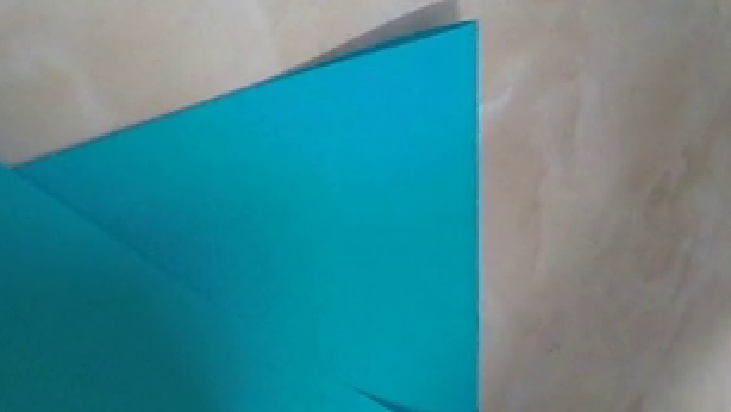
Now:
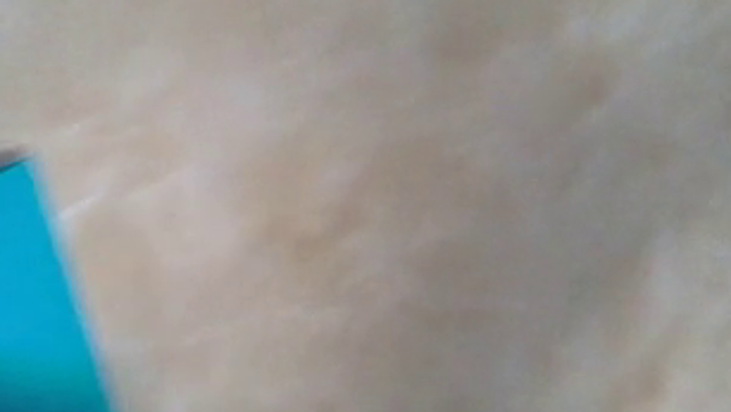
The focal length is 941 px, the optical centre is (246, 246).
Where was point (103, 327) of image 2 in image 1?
[480, 279]
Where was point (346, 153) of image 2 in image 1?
[709, 83]
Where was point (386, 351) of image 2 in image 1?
[689, 335]
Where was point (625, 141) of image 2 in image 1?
out of view
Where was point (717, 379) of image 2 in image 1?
out of view
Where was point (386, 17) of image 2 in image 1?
out of view
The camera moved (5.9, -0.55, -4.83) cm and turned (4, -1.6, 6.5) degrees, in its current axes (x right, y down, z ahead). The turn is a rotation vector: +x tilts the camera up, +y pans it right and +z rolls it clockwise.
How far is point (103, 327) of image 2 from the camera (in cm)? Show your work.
In image 1: (480, 279)
Lens distortion: small
Corrected for the turn = (480, 279) rotated by (-4, 1.6, -6.5) degrees = (515, 317)
Parallax in x = 515 - 103 = 412 px
Pixels from centre = 515 - 246 = 269 px
Depth = (focal length * move right - pixels from centre * move ahead) / parallax = (941 * 5.9 - 269 * (-4.83)) / 412 = (5551.9 - (-1299.27)) / 412 = 6851.17 / 412 = 16.6 cm
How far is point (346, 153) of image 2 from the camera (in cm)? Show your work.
In image 1: (709, 83)
Lens distortion: small
Corrected for the turn = (709, 83) rotated by (-4, 1.6, -6.5) degrees = (719, 95)
Parallax in x = 719 - 346 = 373 px
Pixels from centre = 719 - 246 = 473 px
Depth = (focal length * move right - pixels from centre * move ahead) / parallax = (941 * 5.9 - 473 * (-4.83)) / 373 = (5551.9 - (-2284.59)) / 373 = 7836.49 / 373 = 21.0 cm
